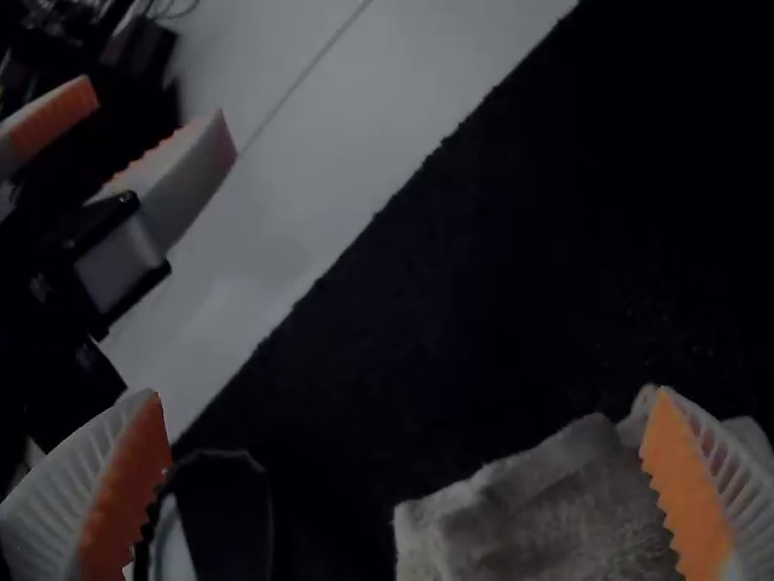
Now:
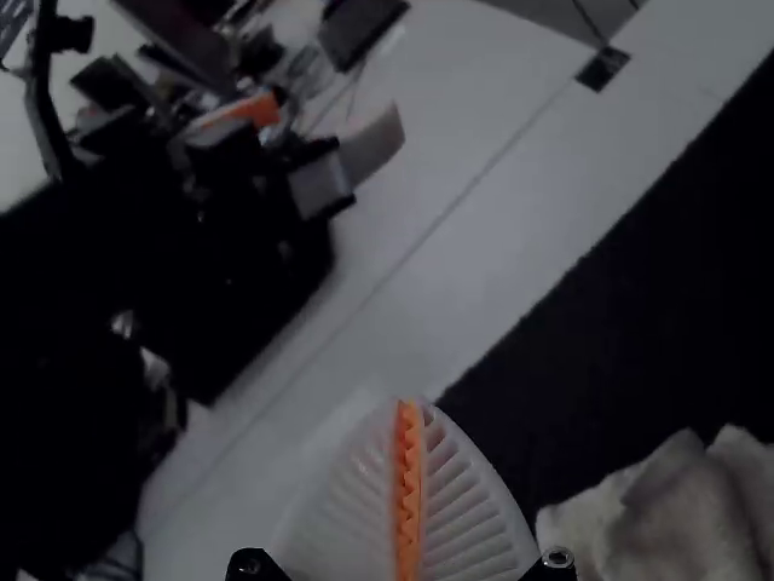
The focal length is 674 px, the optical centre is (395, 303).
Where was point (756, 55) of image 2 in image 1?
out of view
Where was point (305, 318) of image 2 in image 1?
hidden
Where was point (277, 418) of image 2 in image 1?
[135, 335]
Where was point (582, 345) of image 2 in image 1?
[448, 258]
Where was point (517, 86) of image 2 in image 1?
out of view
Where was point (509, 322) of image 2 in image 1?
[363, 220]
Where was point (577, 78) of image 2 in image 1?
out of view
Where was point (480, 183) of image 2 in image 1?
[330, 50]
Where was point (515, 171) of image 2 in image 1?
[369, 34]
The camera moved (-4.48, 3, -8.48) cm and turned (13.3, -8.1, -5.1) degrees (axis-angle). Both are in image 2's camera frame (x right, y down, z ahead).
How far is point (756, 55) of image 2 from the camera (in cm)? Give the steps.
Match in image 1: out of view, so can't triangulate
Depth by eye ~ 39.0 cm
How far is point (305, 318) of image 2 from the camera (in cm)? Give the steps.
Match in image 1: hidden, so can't triangulate
Depth by eye ~ 73.1 cm
